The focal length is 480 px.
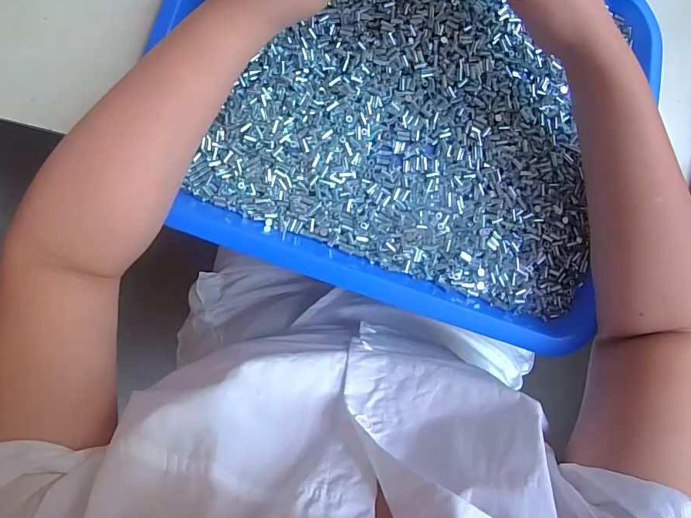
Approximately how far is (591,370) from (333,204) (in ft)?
0.75

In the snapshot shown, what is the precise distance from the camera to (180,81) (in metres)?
0.24

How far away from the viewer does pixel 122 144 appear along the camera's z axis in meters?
0.25

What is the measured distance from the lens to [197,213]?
33.1cm

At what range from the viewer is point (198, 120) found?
0.872 ft

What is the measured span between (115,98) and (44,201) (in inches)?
3.02

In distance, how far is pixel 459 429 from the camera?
0.25 meters

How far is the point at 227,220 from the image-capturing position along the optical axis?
1.092ft

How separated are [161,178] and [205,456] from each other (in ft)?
0.54

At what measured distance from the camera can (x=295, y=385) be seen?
26.8 cm

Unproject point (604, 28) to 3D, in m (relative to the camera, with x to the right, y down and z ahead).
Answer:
(0.151, -0.119, 0.213)

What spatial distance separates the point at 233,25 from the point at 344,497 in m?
0.25

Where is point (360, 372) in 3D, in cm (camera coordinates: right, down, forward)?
(1.1, 6.8, 28.6)

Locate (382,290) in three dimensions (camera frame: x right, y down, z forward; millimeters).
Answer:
(26, 22, 333)

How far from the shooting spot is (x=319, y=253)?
334 millimetres

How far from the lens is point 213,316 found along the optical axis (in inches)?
19.89
